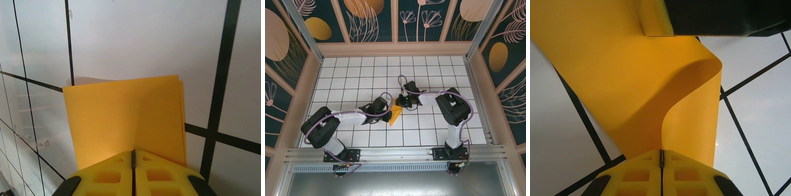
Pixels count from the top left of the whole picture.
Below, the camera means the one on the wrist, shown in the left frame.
* **pixel (38, 40)-to-pixel (39, 128) depth gap:** 0.045 m
* **pixel (171, 11)-to-pixel (119, 136) depth gap:** 0.032 m
* **pixel (177, 172)-to-doubled paper located at (122, 118) depth gap:** 0.027 m
